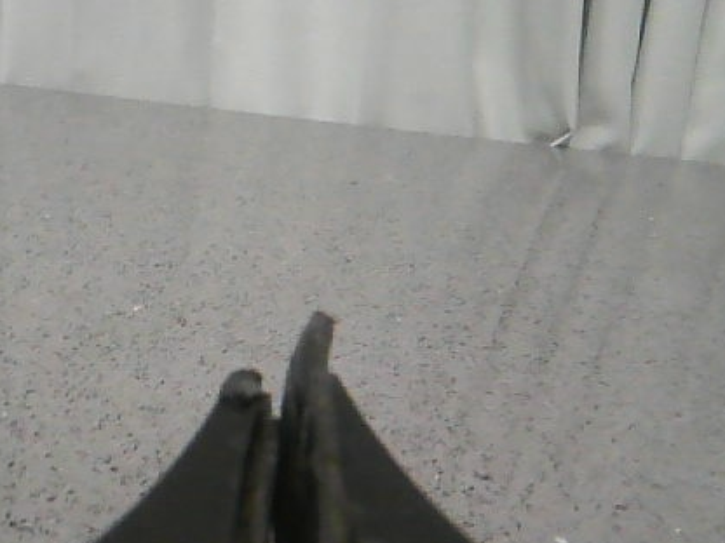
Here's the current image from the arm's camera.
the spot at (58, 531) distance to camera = 25.2 centimeters
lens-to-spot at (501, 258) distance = 52.2 centimeters
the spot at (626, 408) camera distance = 37.7 centimeters
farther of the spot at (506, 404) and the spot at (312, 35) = the spot at (312, 35)
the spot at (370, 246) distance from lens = 50.8 centimeters
